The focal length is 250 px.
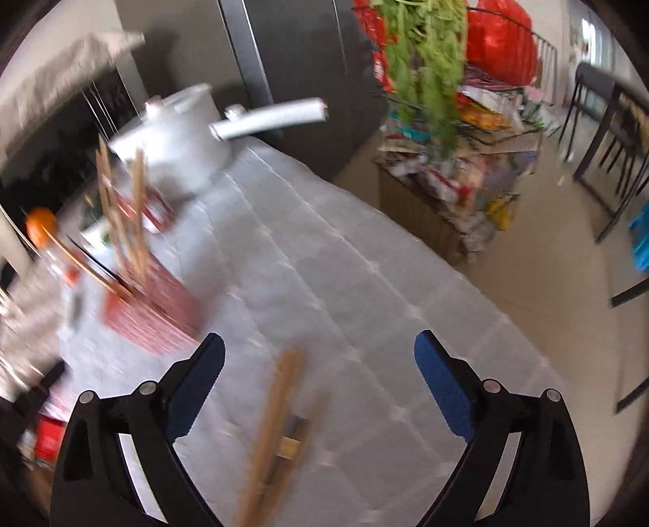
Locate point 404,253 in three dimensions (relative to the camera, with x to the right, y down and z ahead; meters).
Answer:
(0.096, -0.017, 0.274)

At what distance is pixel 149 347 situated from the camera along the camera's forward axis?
0.744 feet

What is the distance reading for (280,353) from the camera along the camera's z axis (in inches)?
9.22

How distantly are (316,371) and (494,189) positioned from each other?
44.6 centimetres

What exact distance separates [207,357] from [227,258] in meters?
0.250

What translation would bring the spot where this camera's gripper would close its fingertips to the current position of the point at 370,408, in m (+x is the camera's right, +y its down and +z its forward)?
(0.042, 0.083, 0.057)

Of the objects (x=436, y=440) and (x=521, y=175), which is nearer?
(x=436, y=440)

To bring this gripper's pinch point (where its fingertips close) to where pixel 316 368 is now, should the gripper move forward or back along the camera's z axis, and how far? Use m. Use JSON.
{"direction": "forward", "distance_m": 0.090}

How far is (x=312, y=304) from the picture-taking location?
10.24 inches

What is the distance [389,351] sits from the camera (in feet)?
0.702

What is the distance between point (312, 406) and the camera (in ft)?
0.649

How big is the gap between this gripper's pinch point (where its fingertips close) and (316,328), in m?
0.116

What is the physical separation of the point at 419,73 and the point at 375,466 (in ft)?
1.367

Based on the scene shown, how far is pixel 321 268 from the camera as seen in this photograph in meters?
0.285

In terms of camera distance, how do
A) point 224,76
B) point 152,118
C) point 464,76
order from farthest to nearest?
1. point 224,76
2. point 152,118
3. point 464,76

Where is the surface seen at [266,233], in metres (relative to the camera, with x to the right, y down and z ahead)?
(-0.073, -0.048, 0.336)

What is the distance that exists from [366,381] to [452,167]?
36.0 cm

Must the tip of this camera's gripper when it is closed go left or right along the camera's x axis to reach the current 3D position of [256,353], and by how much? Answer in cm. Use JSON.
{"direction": "left", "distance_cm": 6.5}

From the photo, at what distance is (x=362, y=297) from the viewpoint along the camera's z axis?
0.253 m

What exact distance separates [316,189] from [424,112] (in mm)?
199

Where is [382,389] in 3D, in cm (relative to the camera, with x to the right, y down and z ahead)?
(5.4, 10.5, 19.4)

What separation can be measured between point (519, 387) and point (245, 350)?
0.280 meters

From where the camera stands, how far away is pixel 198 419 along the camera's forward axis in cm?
20.1

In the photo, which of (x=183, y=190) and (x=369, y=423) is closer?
(x=369, y=423)

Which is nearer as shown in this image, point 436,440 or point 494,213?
point 436,440

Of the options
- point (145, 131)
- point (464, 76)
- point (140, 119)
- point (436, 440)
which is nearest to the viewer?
point (436, 440)

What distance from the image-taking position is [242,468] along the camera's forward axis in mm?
168
